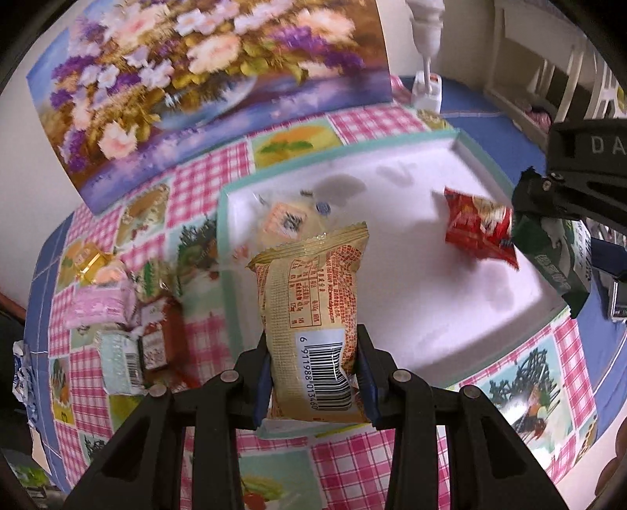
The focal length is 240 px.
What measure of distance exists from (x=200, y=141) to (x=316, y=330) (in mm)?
353

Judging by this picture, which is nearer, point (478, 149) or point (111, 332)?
point (111, 332)

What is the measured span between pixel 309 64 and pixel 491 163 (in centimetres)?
27.2

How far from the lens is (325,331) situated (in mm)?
91

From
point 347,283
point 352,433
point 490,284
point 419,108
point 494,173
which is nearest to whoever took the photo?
point 347,283

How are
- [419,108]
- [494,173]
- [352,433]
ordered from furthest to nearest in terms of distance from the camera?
[419,108], [494,173], [352,433]

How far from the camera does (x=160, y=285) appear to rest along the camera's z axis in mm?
205

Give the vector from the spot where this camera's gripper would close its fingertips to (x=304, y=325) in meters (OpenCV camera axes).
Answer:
(-0.003, -0.013, -0.038)

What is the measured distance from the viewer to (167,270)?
21.3 centimetres

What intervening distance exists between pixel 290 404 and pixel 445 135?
1.021 ft

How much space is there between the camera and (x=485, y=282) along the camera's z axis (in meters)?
0.173

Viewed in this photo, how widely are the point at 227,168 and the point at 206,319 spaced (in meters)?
0.200

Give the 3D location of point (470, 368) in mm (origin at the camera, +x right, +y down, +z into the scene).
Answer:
(122, 76, 145)

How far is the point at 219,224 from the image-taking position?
0.681 feet

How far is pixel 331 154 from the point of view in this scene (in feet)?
0.760

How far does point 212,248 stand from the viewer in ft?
0.777

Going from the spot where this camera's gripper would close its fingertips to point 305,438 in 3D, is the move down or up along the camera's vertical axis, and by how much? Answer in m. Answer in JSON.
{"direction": "down", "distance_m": 0.094}

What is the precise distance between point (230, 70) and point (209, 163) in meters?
0.144

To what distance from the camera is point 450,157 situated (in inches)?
9.32

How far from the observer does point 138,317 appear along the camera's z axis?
207 millimetres

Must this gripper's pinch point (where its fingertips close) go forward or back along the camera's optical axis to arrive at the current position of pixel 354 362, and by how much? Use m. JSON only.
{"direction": "back", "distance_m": 0.036}

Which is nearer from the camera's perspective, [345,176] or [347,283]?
[347,283]

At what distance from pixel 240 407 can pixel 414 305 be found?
154 millimetres

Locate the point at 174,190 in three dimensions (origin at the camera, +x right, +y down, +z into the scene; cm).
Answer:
(-19.9, -11.4, 29.3)

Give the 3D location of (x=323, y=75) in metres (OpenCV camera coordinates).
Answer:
(0.015, -0.279, 0.264)

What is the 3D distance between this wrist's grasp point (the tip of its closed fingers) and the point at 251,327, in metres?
0.079

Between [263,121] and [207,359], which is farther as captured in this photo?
[263,121]
